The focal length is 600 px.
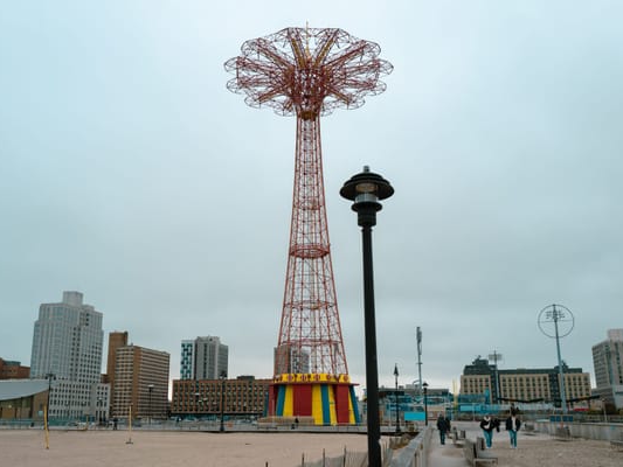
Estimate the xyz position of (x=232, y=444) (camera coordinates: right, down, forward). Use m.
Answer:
(-4.64, 12.30, 35.18)

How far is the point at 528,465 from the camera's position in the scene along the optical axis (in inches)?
724

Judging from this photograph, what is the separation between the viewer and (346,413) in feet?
158

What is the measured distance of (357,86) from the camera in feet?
151

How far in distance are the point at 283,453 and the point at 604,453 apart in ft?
43.7

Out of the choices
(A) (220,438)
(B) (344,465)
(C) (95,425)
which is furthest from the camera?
(C) (95,425)

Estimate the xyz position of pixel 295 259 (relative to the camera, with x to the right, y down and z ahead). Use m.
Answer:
(-1.28, 2.05, 47.15)

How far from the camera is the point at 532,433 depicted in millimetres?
40790

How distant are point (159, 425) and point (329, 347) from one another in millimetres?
28346

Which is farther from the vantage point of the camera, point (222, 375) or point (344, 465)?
point (222, 375)

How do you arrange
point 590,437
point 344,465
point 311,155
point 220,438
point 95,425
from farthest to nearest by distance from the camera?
point 95,425 > point 311,155 > point 220,438 > point 590,437 > point 344,465

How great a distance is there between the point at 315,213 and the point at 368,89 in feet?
34.4

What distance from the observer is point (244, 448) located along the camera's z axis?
30894 millimetres

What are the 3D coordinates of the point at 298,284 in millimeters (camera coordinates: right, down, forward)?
(-1010, 3974, 47275)

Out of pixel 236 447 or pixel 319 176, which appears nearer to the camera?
pixel 236 447

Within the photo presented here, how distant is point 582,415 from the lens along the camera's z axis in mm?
61151

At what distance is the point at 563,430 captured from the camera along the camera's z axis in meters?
32.6

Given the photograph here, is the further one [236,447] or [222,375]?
[222,375]

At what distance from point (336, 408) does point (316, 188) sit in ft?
57.5

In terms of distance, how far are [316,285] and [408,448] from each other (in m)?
35.6

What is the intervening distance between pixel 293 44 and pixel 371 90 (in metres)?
6.80

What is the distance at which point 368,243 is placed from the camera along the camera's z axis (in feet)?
33.6

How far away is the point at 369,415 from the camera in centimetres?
925
